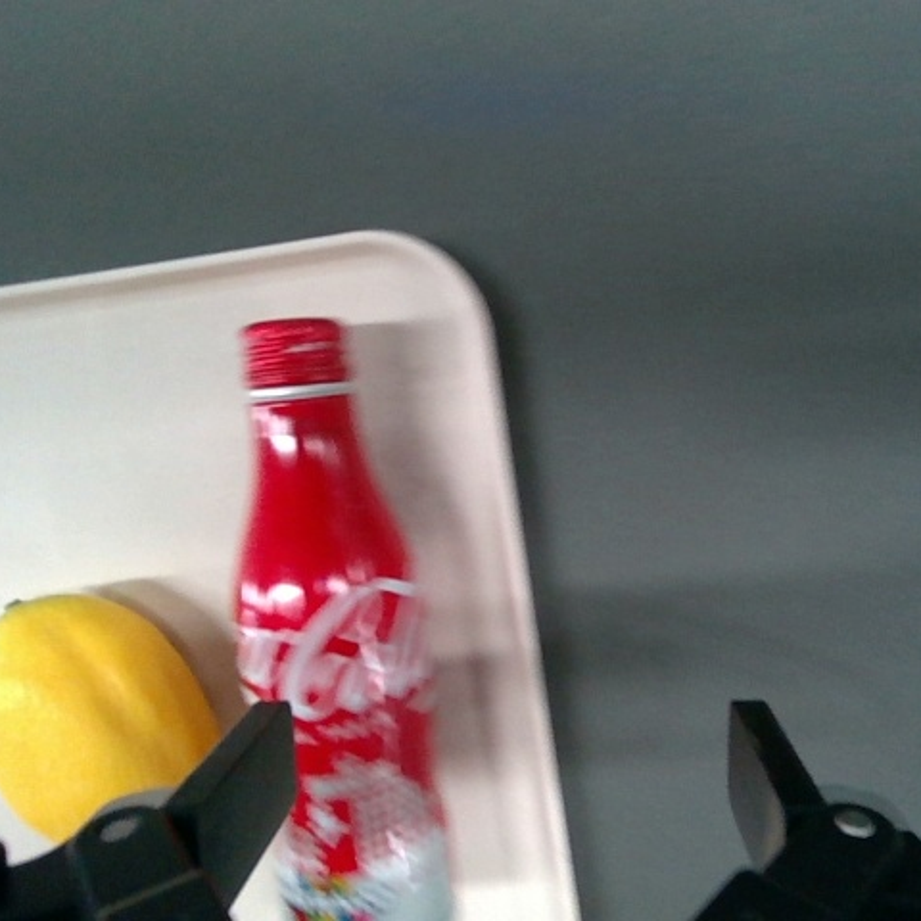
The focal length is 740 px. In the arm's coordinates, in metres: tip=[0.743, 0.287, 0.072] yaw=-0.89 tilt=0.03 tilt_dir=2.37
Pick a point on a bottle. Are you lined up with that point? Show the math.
Bottle: pixel (330, 613)
Spot straight below the gripper: (527, 593)
Error right in the picture ≈ -0.045 m
Error up in the picture ≈ 0.012 m, ignoring height (the point only appears below the landing spot because of the viewpoint)
Picture right, in the arm's axes = (cos(yaw), sin(yaw)) = (cos(-0.89), sin(-0.89)) = (0.629, -0.777)
Picture up, in the arm's axes = (-sin(yaw), cos(yaw)) = (0.777, 0.629)
Move = error right × picture right + error up × picture up = -0.045 × (0.629, -0.777) + 0.012 × (0.777, 0.629) = (-0.019, 0.043) m
Goal = tip + move = (0.743, 0.287) + (-0.019, 0.043) = (0.724, 0.330) m
Length of the move = √((-0.019)² + 0.043²) = 0.047 m
Lined up (within 0.02 m)? 0.047 ≥ 0.02, so no
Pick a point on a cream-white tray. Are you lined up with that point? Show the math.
Cream-white tray: pixel (91, 451)
Spot straight below the gripper: (527, 593)
Error right in the picture ≈ -0.140 m
Error up in the picture ≈ 0.048 m
Picture right, in the arm's axes = (cos(yaw), sin(yaw)) = (cos(-0.89), sin(-0.89)) = (0.629, -0.777)
Picture up, in the arm's axes = (-sin(yaw), cos(yaw)) = (0.777, 0.629)
Move = error right × picture right + error up × picture up = -0.140 × (0.629, -0.777) + 0.048 × (0.777, 0.629) = (-0.051, 0.139) m
Goal = tip + move = (0.743, 0.287) + (-0.051, 0.139) = (0.692, 0.426) m
Length of the move = √((-0.051)² + 0.139²) = 0.148 m
Lined up (within 0.02 m)? 0.148 ≥ 0.02, so no
